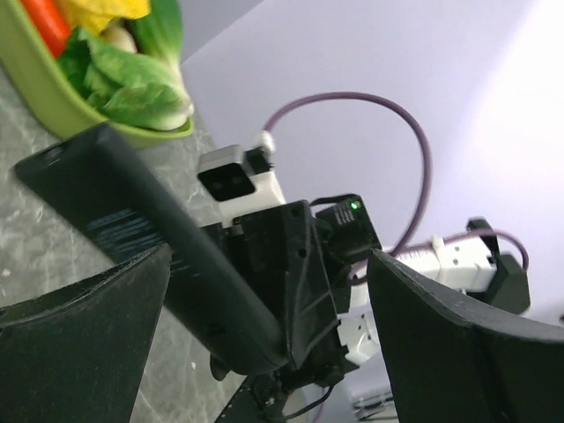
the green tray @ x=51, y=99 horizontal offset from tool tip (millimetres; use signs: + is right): -257
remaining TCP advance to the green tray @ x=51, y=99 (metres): 0.261
